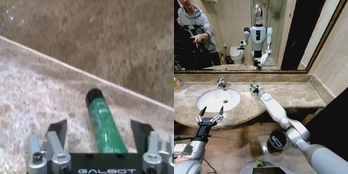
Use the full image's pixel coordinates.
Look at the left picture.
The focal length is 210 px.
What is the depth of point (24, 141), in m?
0.223
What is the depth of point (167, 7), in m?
0.271
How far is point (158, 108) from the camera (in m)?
0.294
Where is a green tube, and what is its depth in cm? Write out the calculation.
Position in the image: (104, 122)
Edge pixels: (92, 127), (113, 119)
Size in pixels = sqrt((113 - 92)^2 + (127 - 119)^2) = 22 px
Actual size ≈ 2.4 cm
Distance from the camera = focal length * actual size / size in pixels = 210 * 2.4 / 22 = 22.9 cm
